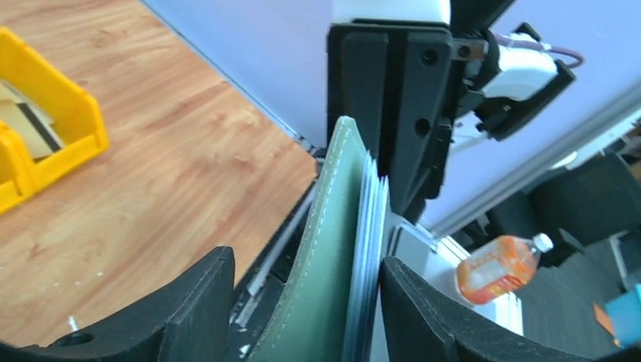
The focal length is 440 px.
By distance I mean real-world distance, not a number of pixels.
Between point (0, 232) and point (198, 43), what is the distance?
24.07 inches

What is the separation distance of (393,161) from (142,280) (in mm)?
422

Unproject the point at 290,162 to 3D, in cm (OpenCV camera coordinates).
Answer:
(-5.9, -3.4, 84.1)

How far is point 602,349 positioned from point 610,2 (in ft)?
11.008

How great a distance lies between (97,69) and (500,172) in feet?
2.478

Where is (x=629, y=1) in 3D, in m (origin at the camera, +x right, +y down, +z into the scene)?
(0.471, -0.274, 0.680)

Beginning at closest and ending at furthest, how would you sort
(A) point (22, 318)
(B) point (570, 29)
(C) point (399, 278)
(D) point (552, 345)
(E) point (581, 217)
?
(C) point (399, 278) → (A) point (22, 318) → (B) point (570, 29) → (E) point (581, 217) → (D) point (552, 345)

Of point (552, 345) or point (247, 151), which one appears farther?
point (552, 345)

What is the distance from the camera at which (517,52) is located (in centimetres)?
44.6

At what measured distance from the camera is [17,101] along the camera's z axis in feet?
1.795

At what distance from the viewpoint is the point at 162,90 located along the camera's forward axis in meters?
0.743

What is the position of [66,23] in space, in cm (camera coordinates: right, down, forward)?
(-41.1, -25.4, 70.2)

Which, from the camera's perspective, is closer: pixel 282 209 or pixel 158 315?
pixel 158 315

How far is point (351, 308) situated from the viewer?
0.420 feet

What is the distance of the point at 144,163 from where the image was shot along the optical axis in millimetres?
631

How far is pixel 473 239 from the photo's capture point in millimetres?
2576

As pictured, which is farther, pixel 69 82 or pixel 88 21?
pixel 88 21

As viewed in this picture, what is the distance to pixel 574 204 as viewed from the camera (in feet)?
8.217

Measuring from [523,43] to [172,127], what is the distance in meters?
0.517

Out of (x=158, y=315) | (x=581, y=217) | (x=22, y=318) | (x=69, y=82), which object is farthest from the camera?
(x=581, y=217)

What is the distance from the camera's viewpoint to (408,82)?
0.208m

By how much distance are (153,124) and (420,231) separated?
1.983 ft

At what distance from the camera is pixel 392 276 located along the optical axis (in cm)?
11.7
